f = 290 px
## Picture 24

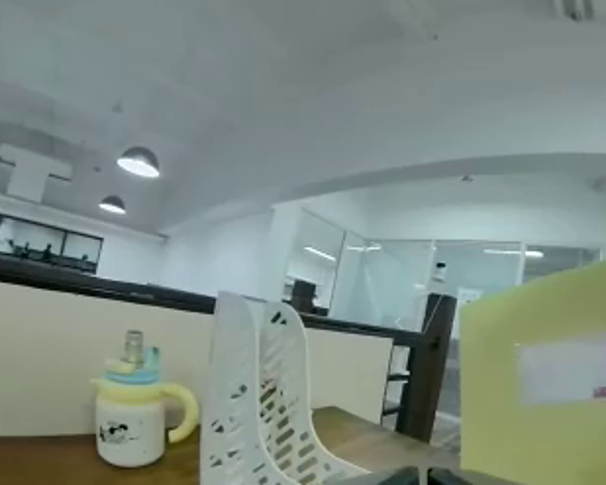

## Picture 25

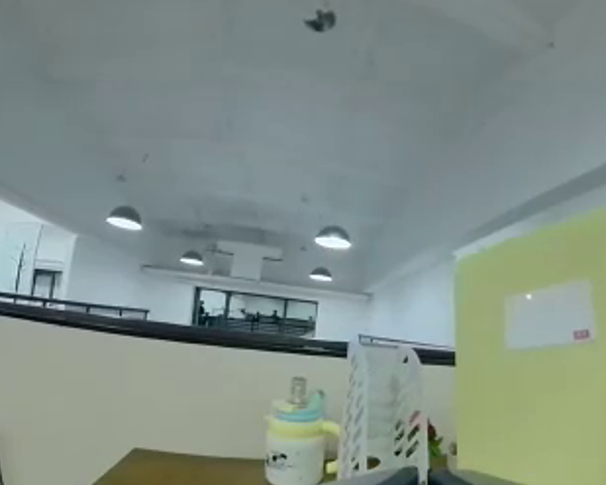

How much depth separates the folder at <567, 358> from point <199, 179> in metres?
Taking the folder at <567, 358> as the reference, point <199, 179> is farther away by 4.99 m.
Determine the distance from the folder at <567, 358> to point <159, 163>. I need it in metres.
A straight line from the folder at <567, 358> to point <159, 163> would be 5.40 m long.
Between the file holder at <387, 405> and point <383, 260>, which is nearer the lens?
Point <383, 260> and the file holder at <387, 405> differ in depth, and the closer of them is the file holder at <387, 405>.
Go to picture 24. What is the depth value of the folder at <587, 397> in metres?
The folder at <587, 397> lies at roughly 0.13 m from the camera.
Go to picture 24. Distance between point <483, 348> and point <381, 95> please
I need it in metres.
The distance separating point <483, 348> and point <381, 95> is roughly 2.78 m.
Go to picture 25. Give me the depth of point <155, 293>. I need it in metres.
Along the camera's viewing axis, point <155, 293> is 6.93 m out.
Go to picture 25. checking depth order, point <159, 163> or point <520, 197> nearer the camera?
Comparing how far point <159, 163> and point <520, 197> are from the camera, the nearer is point <520, 197>.
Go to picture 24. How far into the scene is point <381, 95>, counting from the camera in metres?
Looking through the camera, point <381, 95> is about 2.58 m away.
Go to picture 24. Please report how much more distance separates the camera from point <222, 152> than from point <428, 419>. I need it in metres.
Depth-wise, point <222, 152> exceeds point <428, 419> by 3.39 m.
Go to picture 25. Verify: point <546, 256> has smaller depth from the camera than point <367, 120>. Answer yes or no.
yes
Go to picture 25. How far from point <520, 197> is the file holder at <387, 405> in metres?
Point <520, 197> lies at a distance from the file holder at <387, 405> of about 2.22 m.
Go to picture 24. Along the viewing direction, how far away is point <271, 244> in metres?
Point <271, 244> has a depth from the camera of 3.64 m.
